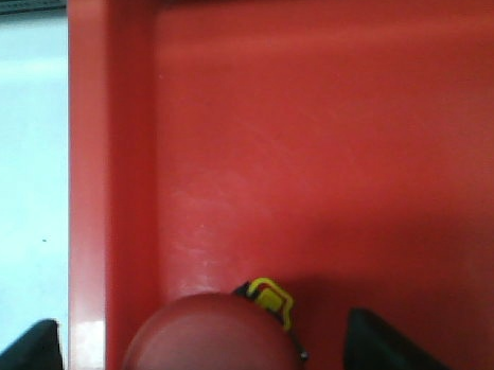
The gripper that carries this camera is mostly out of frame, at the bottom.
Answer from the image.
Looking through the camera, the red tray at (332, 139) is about one hundred ninety-three millimetres away.
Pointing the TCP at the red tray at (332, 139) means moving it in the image up.
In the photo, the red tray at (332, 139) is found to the right of the gripper.
